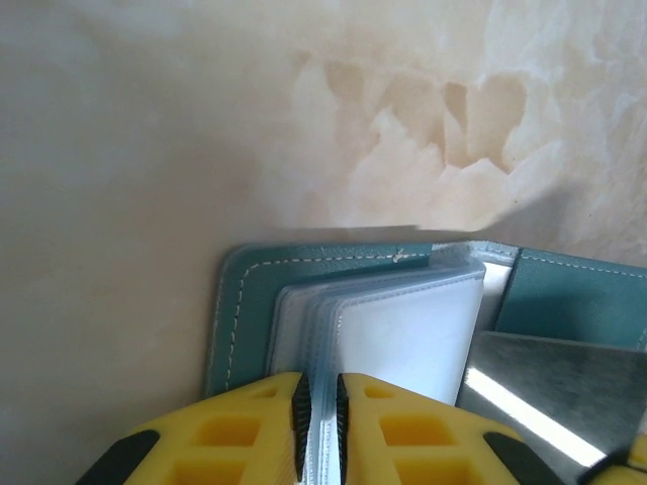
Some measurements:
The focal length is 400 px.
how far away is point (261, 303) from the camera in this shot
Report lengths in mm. 81mm
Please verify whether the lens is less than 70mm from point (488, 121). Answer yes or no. no
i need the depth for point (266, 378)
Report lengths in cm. 8.4cm
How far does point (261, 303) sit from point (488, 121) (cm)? 8.2cm
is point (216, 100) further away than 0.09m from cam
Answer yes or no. no
